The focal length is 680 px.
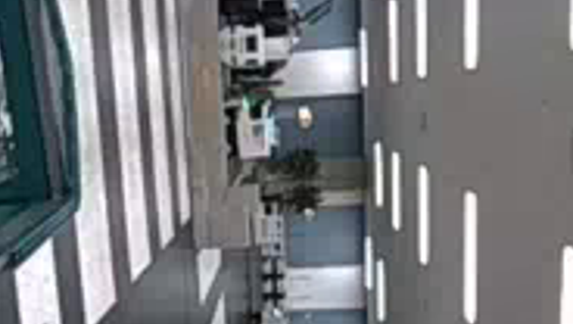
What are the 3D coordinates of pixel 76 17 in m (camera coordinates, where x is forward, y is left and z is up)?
(3.352, 1.050, 0.720)

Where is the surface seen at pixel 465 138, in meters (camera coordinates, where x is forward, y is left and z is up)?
(6.786, -1.692, 0.205)

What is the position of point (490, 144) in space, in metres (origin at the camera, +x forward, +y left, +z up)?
(5.940, -1.685, 0.126)

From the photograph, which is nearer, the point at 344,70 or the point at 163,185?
the point at 163,185

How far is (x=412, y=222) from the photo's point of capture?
9.666 meters

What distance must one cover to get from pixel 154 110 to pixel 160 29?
2.532ft

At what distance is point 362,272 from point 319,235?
1066 mm

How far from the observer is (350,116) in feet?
41.257

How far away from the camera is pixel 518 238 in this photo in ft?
17.163

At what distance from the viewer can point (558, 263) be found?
446.9cm

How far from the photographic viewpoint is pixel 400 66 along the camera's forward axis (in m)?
10.153

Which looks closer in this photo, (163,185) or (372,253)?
(163,185)

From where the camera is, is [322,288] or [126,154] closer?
[126,154]

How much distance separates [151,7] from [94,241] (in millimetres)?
2349

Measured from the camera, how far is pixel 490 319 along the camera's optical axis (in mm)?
5945

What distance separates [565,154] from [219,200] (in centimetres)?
383.0

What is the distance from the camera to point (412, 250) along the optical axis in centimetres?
962.2

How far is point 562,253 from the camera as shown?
4434 mm

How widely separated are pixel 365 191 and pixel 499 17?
23.363 ft

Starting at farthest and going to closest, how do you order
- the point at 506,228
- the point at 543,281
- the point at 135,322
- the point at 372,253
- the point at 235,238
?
the point at 372,253, the point at 235,238, the point at 506,228, the point at 543,281, the point at 135,322

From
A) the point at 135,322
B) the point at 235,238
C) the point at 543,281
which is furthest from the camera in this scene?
the point at 235,238

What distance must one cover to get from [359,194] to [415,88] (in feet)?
12.340

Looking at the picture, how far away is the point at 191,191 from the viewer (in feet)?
22.123
